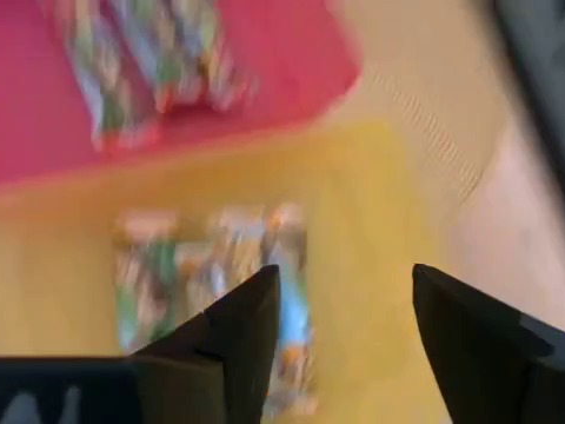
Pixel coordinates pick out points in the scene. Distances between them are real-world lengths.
(1) What's the length of the vector from the spot at pixel column 505, row 158 to the spot at pixel column 165, row 271?
Solution: 30.9 cm
(2) which is deeper the spot at pixel column 226, row 70 or the spot at pixel column 538, row 201
Solution: The spot at pixel column 538, row 201
(3) Which is nearer to us in this shot, the spot at pixel column 490, row 201 or the spot at pixel column 165, row 271?
Solution: The spot at pixel column 165, row 271
(4) The spot at pixel column 505, row 158 is further than the spot at pixel column 55, row 318 by how much?
Solution: 10.6 cm
(5) I'd like the distance from the camera to the spot at pixel column 223, row 24.
Solution: 30.0 cm
